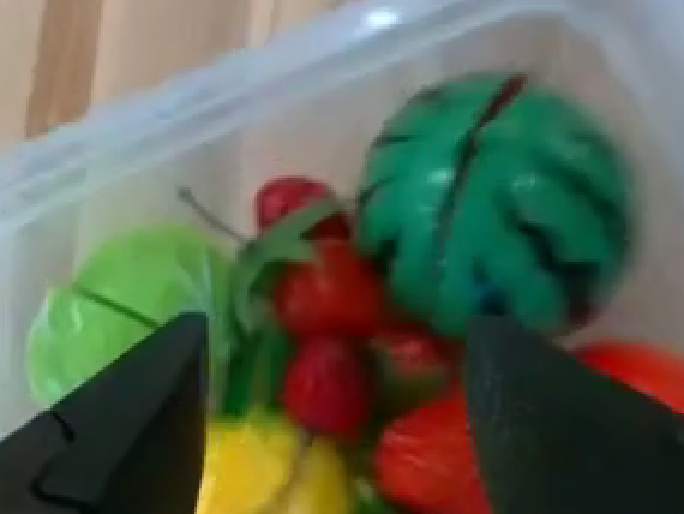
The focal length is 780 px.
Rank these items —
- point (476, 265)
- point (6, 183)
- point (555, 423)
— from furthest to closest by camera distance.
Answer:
1. point (6, 183)
2. point (476, 265)
3. point (555, 423)

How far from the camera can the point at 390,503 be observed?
0.546 ft

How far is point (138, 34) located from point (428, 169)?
0.106 m

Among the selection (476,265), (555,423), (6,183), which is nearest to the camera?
(555,423)

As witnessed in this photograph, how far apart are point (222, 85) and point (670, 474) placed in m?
0.176

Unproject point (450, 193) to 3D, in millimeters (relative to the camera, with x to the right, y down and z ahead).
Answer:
(21, -13, 160)

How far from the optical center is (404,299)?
16.8 cm

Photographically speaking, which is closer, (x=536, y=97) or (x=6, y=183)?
(x=536, y=97)

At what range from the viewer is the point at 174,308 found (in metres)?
0.170

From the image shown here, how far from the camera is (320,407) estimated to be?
0.543 feet

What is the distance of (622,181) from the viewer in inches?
6.60

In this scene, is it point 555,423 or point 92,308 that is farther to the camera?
point 92,308

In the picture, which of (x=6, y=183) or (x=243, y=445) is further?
(x=6, y=183)

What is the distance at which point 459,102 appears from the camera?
167mm

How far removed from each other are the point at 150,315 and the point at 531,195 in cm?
8.5

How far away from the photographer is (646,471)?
0.222ft

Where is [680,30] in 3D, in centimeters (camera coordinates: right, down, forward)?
(9.6, -6.5, 22.7)

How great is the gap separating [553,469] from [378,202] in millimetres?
93

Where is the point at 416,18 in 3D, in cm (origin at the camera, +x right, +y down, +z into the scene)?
(2.1, -6.9, 22.3)

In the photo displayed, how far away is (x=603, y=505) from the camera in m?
0.073

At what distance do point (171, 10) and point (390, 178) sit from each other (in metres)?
0.097

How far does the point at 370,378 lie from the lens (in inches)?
6.73
